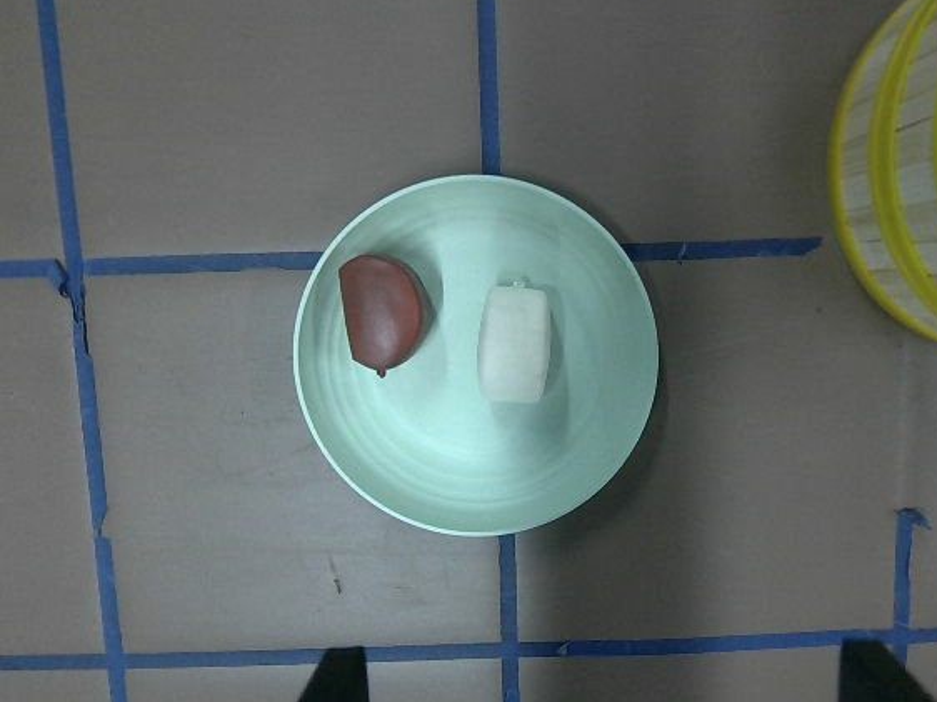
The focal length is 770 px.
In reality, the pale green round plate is twenty centimetres wide.
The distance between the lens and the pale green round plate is forty-five centimetres.
